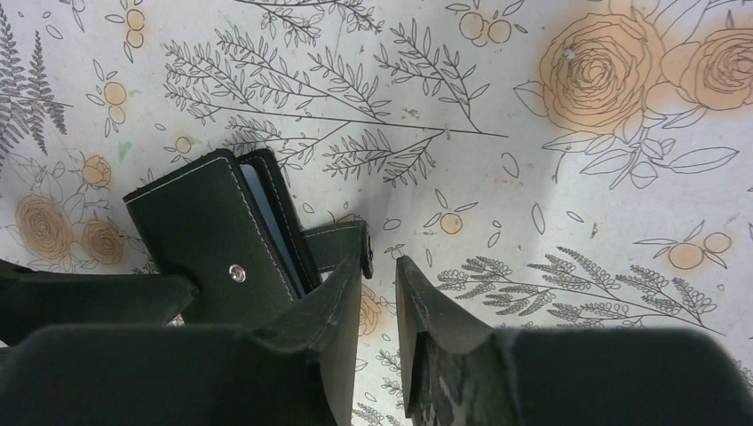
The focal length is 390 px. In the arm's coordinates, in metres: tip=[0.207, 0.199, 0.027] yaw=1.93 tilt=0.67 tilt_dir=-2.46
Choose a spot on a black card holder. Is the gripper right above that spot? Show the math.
Black card holder: at (205, 226)
Spot straight below the gripper: (392, 245)
Error right in the picture ≈ -0.081 m
Error up in the picture ≈ 0.009 m
Picture right, in the arm's axes = (cos(yaw), sin(yaw)) = (cos(1.93), sin(1.93)) = (-0.352, 0.936)
Picture up, in the arm's axes = (-sin(yaw), cos(yaw)) = (-0.936, -0.352)
Move = error right × picture right + error up × picture up = -0.081 × (-0.352, 0.936) + 0.009 × (-0.936, -0.352) = (0.020, -0.079) m
New position = tip + move = (0.207, 0.199) + (0.020, -0.079) = (0.227, 0.120) m
Length of the move = √(0.020² + (-0.079)²) = 0.081 m
Lined up (within 0.02 m)? 0.081 ≥ 0.02, so no
